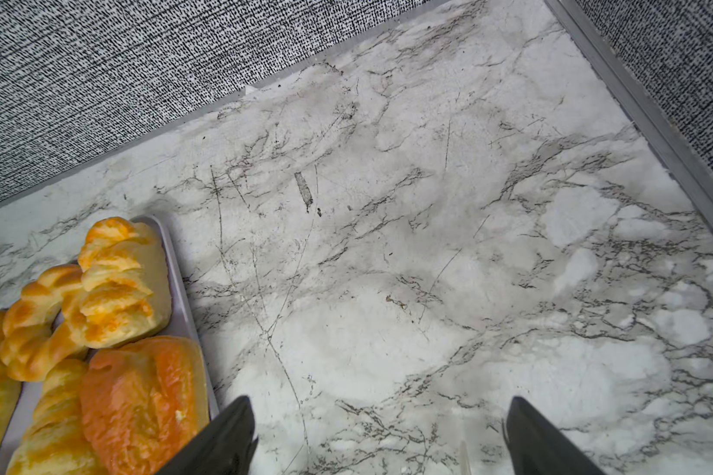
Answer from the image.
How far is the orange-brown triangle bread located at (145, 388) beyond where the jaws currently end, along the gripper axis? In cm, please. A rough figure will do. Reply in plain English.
Still 9 centimeters.
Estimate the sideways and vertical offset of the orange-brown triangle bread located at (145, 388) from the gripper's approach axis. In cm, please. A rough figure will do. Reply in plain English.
You'd move 17 centimeters left and 9 centimeters down.
